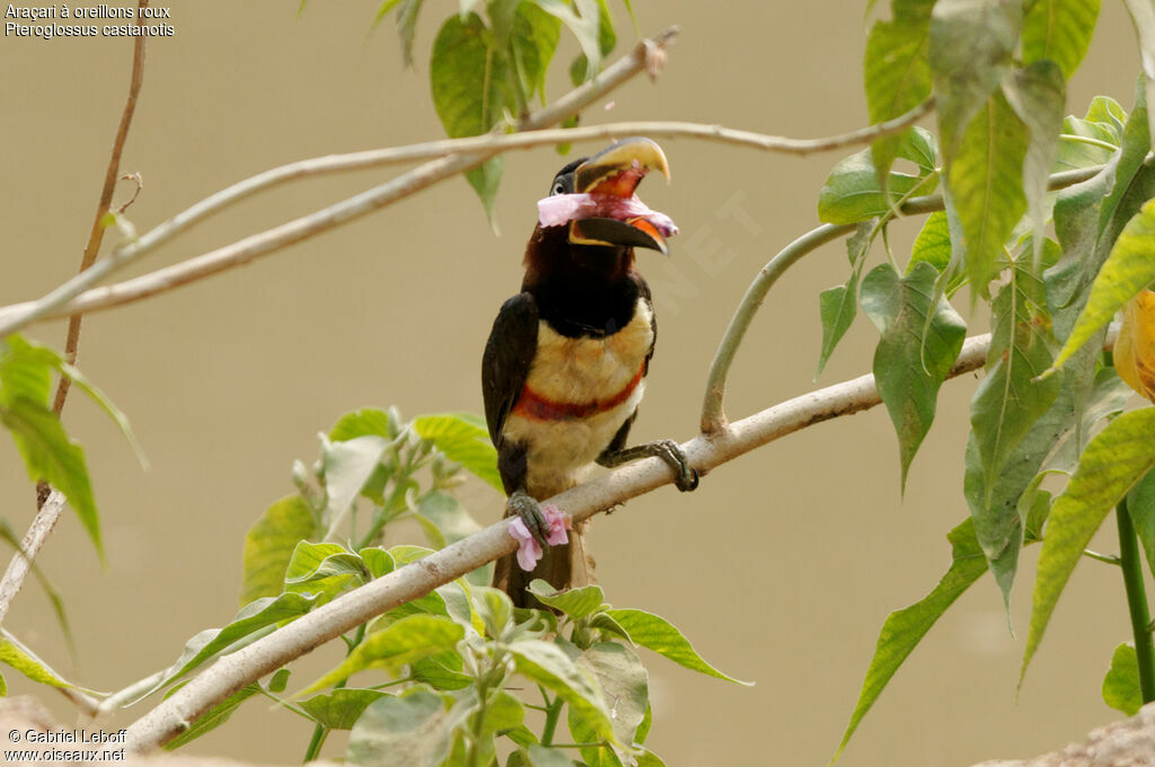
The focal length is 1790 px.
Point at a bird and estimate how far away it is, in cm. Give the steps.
Location: (575, 352)
Opposite edges: (530, 606), (614, 144)
Apparent size = √((614 − 530)² + (606 − 144)²) = 470 px
True size ≈ 32.3 cm
Distance = focal length × true size ÷ apparent size = 1790 × 32.3 ÷ 470 = 123.0 cm
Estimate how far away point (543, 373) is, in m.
1.235
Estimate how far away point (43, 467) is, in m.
0.749
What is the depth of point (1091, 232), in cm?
87.3
